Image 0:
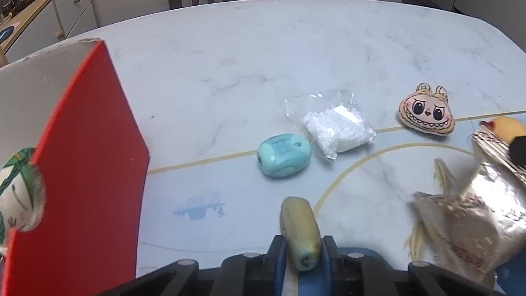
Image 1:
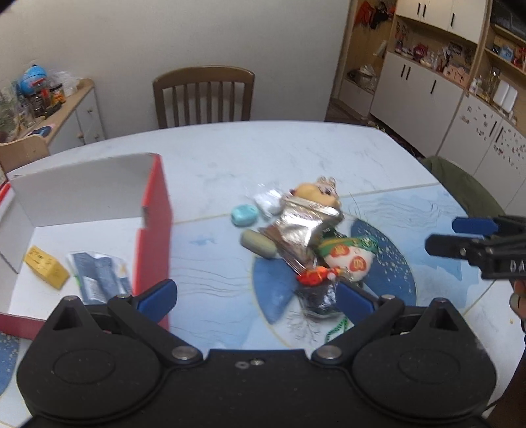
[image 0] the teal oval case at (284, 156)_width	3.8 cm
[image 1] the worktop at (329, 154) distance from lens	51.2 cm
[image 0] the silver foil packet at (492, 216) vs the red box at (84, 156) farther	the silver foil packet
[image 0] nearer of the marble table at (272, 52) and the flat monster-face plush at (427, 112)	the flat monster-face plush
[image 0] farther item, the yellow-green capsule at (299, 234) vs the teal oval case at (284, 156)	the teal oval case
